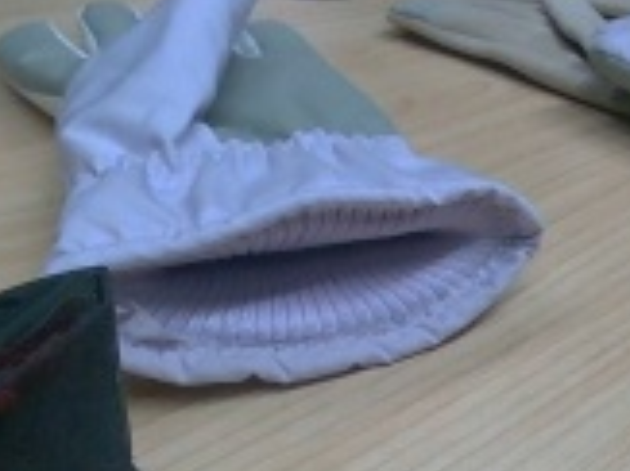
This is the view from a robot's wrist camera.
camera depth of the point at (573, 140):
32.1 cm
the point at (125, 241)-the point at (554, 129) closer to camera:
the point at (125, 241)
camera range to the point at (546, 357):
20.6 cm
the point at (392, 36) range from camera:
43.1 cm
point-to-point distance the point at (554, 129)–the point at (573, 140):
1.2 cm
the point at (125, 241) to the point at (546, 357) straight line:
10.4 cm
